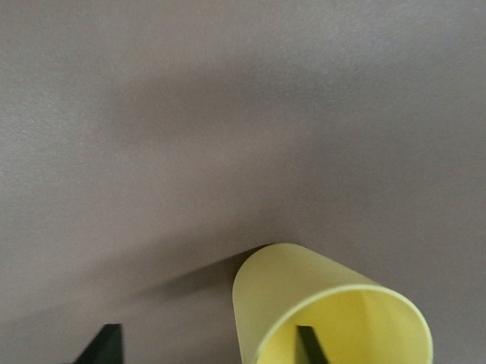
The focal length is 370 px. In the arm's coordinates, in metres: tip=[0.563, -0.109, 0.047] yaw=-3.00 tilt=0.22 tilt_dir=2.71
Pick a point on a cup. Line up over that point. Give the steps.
Cup: pixel (304, 297)
Where the gripper would land: (197, 305)
Gap right in the image ≈ 0.033 m
Gap up in the image ≈ 0.037 m
Image right, in the arm's axes = (cos(yaw), sin(yaw)) = (cos(-3.00), sin(-3.00)) = (-0.990, -0.141)
Image up, in the arm's axes = (-sin(yaw), cos(yaw)) = (0.141, -0.990)
Move = gap right · image right + gap up · image up = 0.033 · (-0.990, -0.141) + 0.037 · (0.141, -0.990) = (-0.027, -0.041) m
Goal = tip + move = (0.563, -0.109) + (-0.027, -0.041) = (0.536, -0.150) m
Distance to move = √((-0.027)² + (-0.041)²) = 0.049 m
Already lined up (within 0.02 m)? 0.049 ≥ 0.02, so no
